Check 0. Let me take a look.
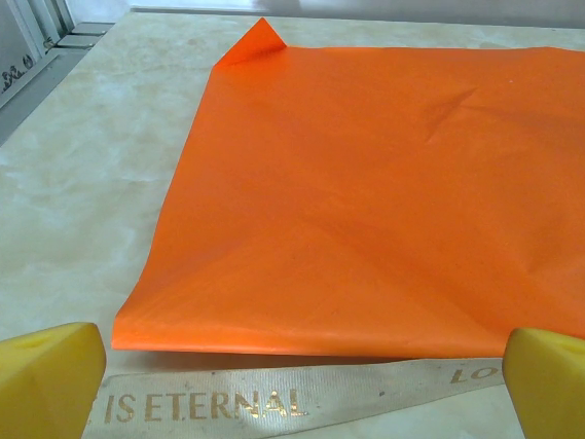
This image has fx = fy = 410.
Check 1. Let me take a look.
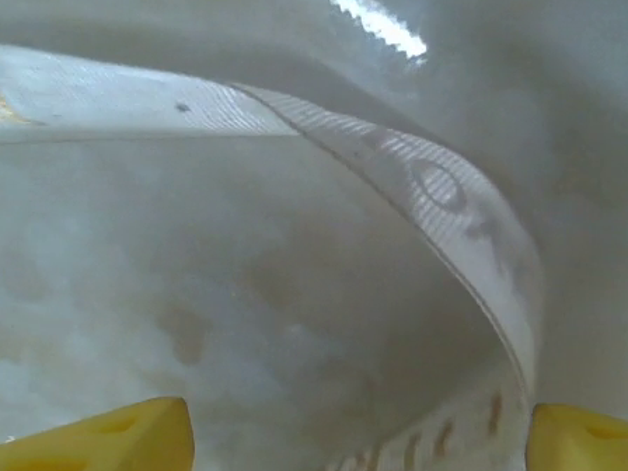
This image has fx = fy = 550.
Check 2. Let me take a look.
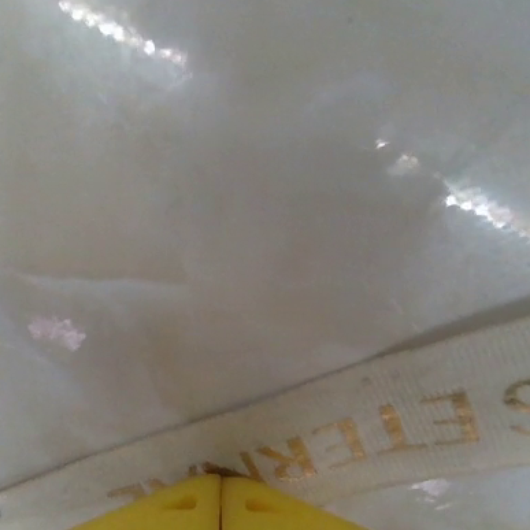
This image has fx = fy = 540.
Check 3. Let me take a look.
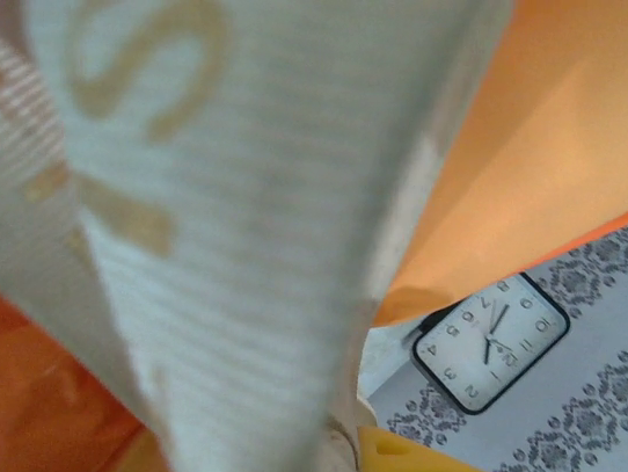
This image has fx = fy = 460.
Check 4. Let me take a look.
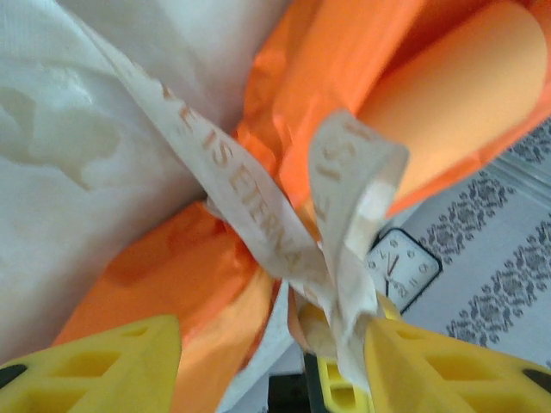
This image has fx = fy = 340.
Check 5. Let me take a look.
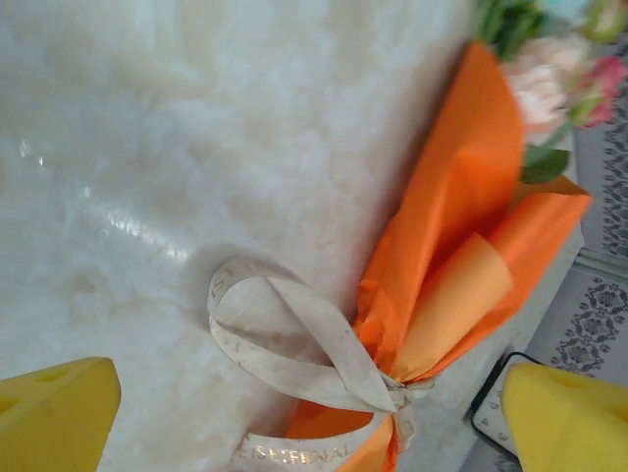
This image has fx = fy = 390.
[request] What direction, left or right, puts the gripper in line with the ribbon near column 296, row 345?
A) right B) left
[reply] B
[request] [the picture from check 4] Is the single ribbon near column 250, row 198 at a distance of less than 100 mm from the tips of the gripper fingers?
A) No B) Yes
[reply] B
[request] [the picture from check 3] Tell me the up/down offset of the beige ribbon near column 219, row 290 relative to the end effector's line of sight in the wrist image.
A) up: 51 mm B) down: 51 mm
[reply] A
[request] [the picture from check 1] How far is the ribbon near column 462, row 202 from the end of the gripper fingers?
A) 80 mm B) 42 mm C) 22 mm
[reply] B
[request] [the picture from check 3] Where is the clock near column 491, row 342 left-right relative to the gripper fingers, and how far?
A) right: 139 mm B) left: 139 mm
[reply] A
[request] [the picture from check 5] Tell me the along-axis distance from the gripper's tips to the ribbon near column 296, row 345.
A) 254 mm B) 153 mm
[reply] B
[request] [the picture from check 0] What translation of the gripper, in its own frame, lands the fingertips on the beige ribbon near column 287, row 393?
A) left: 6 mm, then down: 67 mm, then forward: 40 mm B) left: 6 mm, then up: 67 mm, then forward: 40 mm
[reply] A
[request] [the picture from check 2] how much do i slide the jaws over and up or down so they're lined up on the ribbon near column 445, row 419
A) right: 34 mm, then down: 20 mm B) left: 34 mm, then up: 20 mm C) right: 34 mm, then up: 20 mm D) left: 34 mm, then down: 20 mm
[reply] C
